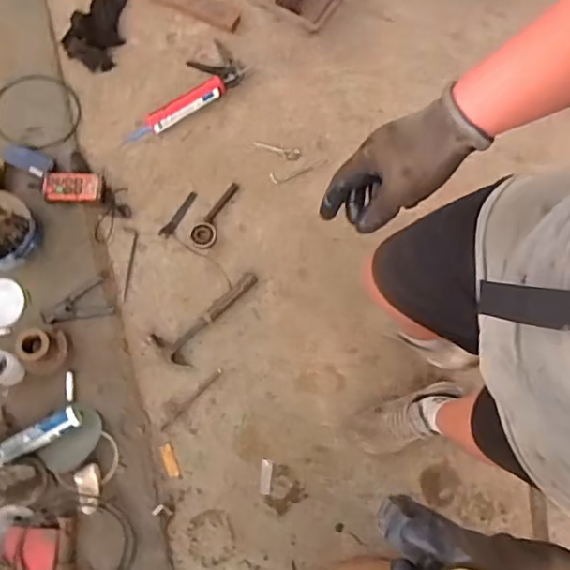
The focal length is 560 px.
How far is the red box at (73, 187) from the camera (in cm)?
151.6
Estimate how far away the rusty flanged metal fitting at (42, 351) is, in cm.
134.8
